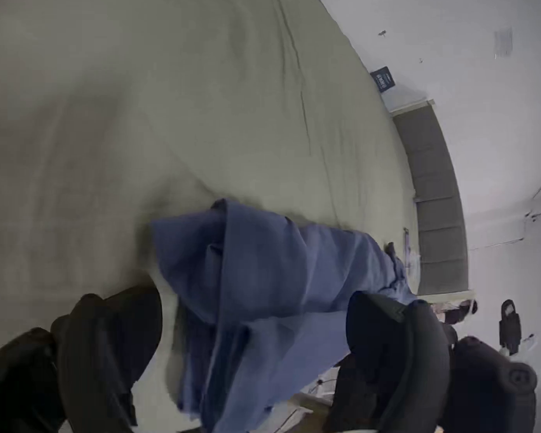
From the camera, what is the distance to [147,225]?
0.10 meters

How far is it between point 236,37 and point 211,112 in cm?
10.0

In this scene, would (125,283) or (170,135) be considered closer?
(125,283)

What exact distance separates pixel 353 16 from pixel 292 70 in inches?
37.25

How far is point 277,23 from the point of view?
0.22 meters

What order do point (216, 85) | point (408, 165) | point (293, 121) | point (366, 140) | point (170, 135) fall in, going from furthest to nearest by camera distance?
point (408, 165) > point (366, 140) > point (293, 121) > point (216, 85) > point (170, 135)

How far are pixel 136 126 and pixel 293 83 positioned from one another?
0.646ft

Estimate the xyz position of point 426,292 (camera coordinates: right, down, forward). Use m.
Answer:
(0.775, 0.394, 0.893)

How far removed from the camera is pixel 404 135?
1142mm

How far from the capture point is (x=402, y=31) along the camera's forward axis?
704 millimetres

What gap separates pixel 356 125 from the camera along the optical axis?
41.6 cm

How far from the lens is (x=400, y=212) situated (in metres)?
0.73

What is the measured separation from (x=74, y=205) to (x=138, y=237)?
35mm

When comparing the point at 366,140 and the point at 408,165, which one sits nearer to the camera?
the point at 366,140

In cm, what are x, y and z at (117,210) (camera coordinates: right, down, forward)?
(-7.1, -0.2, 8.7)

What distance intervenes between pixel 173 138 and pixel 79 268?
0.277ft

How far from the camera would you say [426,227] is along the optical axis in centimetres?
96.4

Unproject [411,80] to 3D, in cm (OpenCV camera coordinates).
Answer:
(88.3, -80.1, 99.7)

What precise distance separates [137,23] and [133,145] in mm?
91

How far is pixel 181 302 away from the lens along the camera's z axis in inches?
4.26

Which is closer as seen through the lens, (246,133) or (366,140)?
(246,133)

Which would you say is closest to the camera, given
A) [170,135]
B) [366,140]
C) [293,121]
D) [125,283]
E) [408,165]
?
[125,283]

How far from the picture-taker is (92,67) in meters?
0.07
